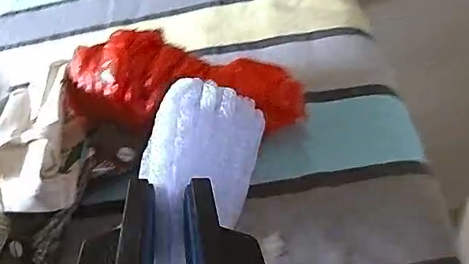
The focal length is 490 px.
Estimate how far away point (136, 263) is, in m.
0.09
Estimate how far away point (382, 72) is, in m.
0.24
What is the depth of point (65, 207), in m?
0.19
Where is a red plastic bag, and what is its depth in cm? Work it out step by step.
Location: (120, 79)
Opposite edges: (68, 78), (298, 83)
Apparent span = sqrt((298 - 68)^2 + (83 - 78)^2) = 230 px
Actual span ≈ 10.6 cm
Depth = focal length * actual span / apparent span = 490 * 10.6 / 230 = 22.6 cm
